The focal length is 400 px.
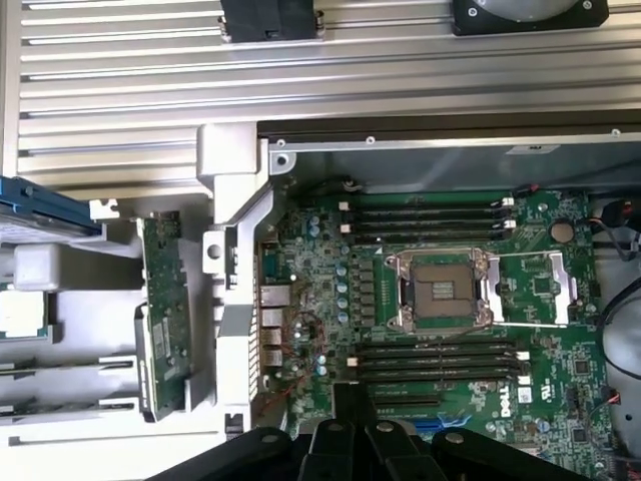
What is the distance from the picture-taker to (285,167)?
0.725ft

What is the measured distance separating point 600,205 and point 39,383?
556 mm

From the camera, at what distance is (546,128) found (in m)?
0.224

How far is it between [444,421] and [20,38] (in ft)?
1.878

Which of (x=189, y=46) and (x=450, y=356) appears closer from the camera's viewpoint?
(x=450, y=356)

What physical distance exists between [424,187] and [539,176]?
0.094m

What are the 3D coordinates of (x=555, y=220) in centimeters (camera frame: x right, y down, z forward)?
(22.0, -2.3, 36.5)

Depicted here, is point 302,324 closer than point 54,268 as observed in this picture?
No

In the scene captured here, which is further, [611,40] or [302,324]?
[611,40]

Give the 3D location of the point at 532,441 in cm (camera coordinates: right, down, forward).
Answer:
(18.8, 17.3, 34.5)

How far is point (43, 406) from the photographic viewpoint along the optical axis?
0.360m

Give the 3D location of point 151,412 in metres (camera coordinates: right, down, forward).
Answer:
(-0.128, 0.127, 0.297)

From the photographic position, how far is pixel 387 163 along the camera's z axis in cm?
28.5

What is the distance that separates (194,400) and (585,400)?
346mm

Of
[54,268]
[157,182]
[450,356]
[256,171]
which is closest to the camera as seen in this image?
[256,171]

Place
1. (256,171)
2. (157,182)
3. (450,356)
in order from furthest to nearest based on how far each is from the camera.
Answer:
(157,182) → (450,356) → (256,171)

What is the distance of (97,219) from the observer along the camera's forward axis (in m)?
0.258

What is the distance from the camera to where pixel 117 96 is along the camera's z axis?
0.408 metres

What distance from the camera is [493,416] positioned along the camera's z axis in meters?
0.347

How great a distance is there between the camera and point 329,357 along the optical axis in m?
0.356

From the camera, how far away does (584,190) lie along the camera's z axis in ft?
1.201

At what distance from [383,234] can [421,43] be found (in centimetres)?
20.8

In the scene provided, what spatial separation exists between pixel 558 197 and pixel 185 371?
1.234 feet
